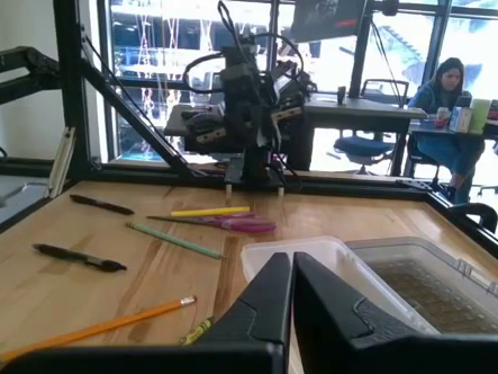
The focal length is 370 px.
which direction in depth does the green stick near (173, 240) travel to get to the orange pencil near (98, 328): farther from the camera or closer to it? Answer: closer
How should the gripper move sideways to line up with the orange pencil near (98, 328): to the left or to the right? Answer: left
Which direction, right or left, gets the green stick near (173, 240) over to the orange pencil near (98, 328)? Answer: left
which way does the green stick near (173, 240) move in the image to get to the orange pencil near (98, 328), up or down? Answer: down
